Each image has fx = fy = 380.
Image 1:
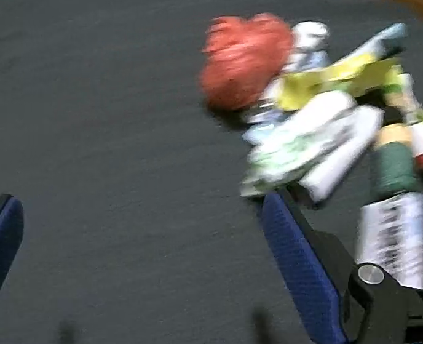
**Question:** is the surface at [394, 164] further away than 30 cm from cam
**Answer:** No.

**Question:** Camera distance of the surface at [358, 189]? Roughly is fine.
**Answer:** About 20 cm.

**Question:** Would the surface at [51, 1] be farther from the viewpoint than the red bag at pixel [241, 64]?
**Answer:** Yes.

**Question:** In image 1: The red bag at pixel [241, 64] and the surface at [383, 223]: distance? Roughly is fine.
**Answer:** About 12 cm.

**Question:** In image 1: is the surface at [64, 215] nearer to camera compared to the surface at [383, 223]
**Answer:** No.

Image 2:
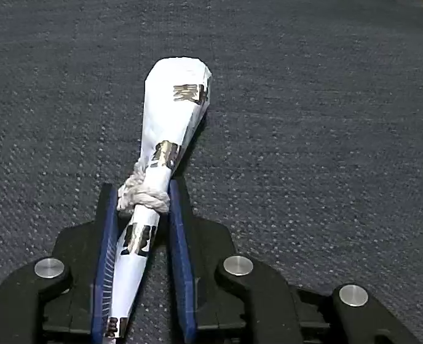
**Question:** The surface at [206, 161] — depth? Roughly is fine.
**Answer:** About 15 cm.

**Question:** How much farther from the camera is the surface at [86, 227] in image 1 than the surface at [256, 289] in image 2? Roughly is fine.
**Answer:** 11 cm.

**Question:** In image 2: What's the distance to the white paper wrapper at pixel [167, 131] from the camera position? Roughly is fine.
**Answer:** About 13 cm.

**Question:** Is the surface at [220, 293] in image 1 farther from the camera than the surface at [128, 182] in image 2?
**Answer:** Yes.

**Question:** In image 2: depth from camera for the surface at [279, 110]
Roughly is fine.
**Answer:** About 17 cm.

